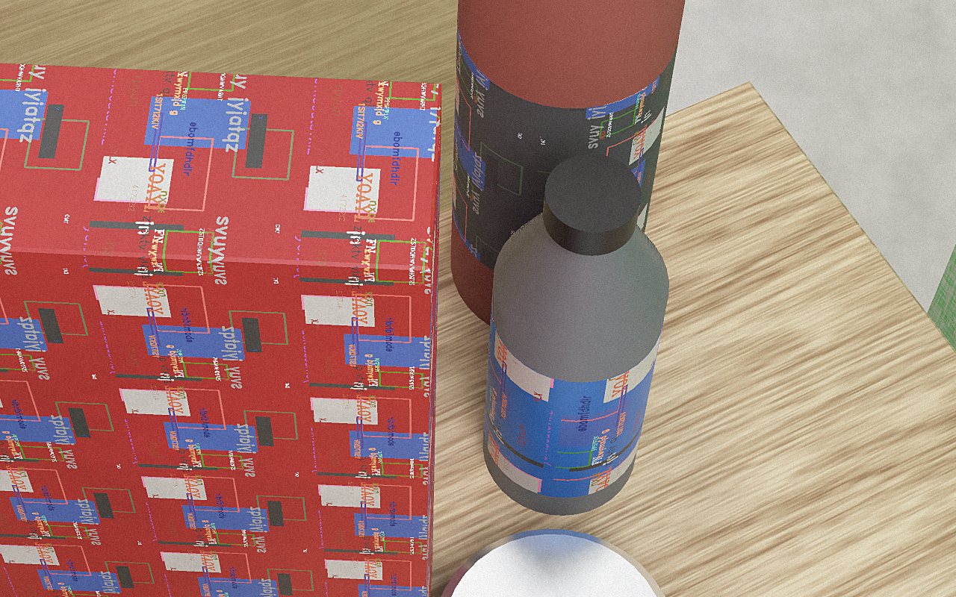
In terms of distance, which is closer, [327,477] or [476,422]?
[327,477]

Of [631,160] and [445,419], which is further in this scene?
[445,419]

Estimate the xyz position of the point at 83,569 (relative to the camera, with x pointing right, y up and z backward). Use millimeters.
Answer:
(-123, -85, -619)

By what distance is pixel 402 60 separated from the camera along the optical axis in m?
1.17

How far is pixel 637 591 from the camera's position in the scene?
0.69 metres

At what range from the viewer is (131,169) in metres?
0.48

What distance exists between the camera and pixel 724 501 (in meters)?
0.75

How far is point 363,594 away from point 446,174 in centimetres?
68.5

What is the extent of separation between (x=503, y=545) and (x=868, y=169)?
1.33 m

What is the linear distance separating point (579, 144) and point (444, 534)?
16.1cm

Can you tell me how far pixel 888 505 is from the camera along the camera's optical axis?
2.455ft

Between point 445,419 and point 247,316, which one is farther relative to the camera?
point 445,419

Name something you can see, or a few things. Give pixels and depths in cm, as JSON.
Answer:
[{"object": "bottle", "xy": [573, 342], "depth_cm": 64.1}]

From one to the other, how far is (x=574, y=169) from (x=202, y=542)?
163 mm

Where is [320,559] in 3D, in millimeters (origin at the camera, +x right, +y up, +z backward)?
(-48, -80, -606)

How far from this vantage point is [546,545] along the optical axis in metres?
0.70

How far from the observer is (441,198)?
1309 mm

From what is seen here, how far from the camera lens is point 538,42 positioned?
631 millimetres
